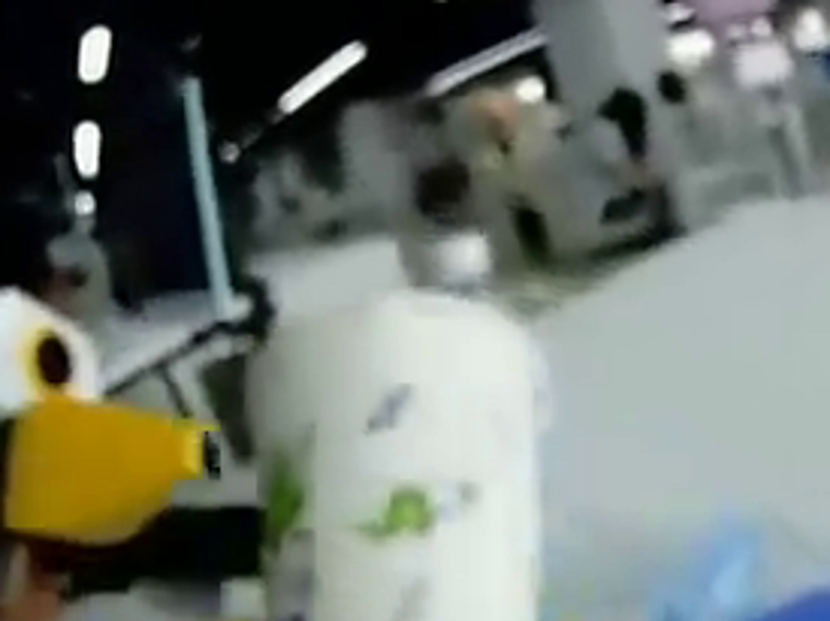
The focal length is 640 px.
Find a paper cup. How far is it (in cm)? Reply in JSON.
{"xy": [396, 408], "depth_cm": 11.3}
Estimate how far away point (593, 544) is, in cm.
32.9
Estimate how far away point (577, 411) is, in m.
0.498
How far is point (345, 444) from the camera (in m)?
0.112
